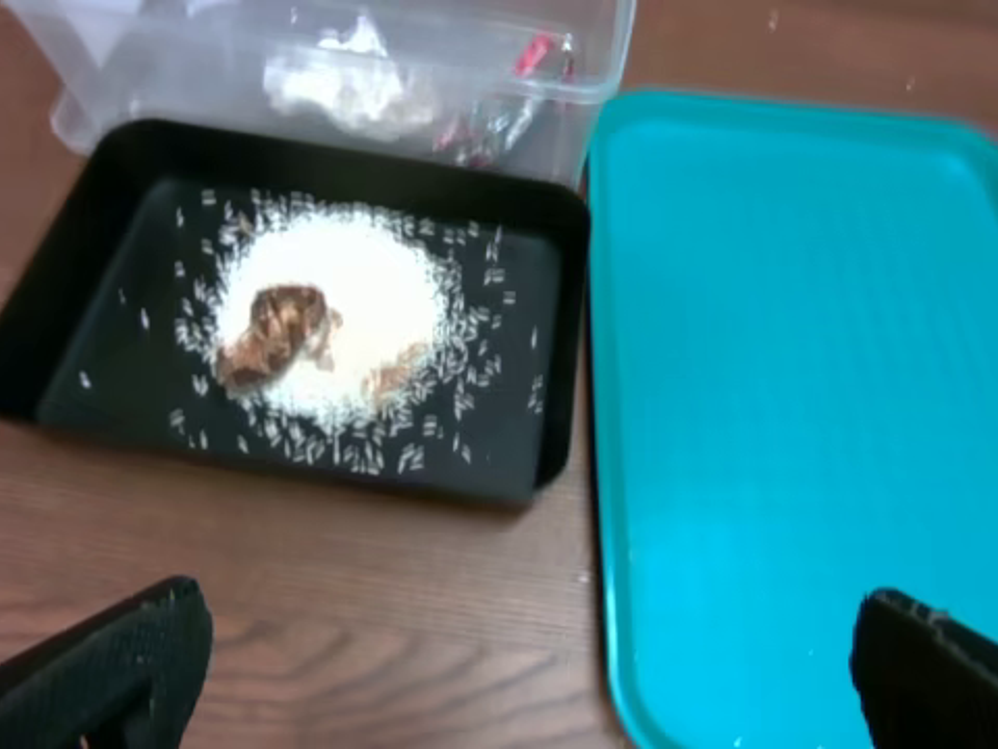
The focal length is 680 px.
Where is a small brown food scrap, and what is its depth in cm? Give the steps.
Location: (290, 313)
Endpoints: (218, 362), (325, 302)
Size in pixels = sqrt((325 - 218)^2 + (362 - 302)^2) = 123 px
Actual size: about 6.0 cm
Depth = focal length * actual size / size in pixels = 680 * 6.0 / 123 = 33.2 cm
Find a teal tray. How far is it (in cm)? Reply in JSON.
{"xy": [861, 429], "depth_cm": 37.4}
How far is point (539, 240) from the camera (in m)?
0.41
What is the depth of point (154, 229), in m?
0.38
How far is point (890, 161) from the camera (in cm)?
47.4
